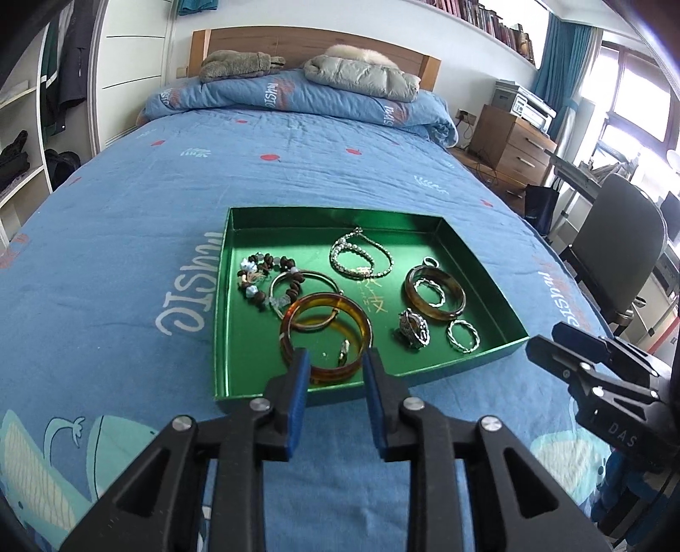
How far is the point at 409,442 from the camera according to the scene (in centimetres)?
6.5

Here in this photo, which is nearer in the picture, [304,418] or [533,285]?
[304,418]

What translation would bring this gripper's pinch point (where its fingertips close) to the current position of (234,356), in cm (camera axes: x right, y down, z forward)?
(-8.0, 2.1, 5.9)

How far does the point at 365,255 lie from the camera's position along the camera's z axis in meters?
0.304

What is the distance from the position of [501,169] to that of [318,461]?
185.8 centimetres

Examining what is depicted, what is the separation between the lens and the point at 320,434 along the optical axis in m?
0.164

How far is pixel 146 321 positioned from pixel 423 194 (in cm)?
54.5

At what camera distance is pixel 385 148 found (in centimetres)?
74.3

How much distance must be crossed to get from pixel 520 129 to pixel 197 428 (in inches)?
75.45

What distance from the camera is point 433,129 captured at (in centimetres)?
109.0

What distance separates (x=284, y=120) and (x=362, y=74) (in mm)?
462

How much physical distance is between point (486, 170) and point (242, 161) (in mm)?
1526

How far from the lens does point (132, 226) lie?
272mm

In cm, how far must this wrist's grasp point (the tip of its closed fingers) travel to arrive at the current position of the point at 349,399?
7.2

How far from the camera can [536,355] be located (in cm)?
12.9

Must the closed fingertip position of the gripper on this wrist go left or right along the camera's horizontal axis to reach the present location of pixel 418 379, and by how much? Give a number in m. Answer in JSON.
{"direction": "right", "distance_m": 0.065}

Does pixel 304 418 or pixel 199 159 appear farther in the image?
pixel 199 159

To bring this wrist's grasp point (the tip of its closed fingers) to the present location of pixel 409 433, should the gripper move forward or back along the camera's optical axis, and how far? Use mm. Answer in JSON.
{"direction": "back", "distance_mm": 63}

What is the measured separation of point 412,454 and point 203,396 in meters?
0.160

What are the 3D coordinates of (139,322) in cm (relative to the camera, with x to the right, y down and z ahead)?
(-18.0, 3.3, 18.8)

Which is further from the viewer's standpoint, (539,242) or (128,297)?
(539,242)

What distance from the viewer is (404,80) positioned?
0.917 metres

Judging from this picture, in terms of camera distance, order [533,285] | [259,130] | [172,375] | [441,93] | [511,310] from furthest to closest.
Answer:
[441,93] → [259,130] → [533,285] → [511,310] → [172,375]

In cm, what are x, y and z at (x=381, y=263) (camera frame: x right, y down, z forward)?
(5.3, -2.7, 30.3)

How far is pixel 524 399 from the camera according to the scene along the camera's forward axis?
20.5 cm

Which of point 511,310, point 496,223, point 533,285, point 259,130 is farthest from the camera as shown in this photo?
point 259,130

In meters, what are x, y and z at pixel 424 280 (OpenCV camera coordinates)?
(0.102, -0.006, 0.290)
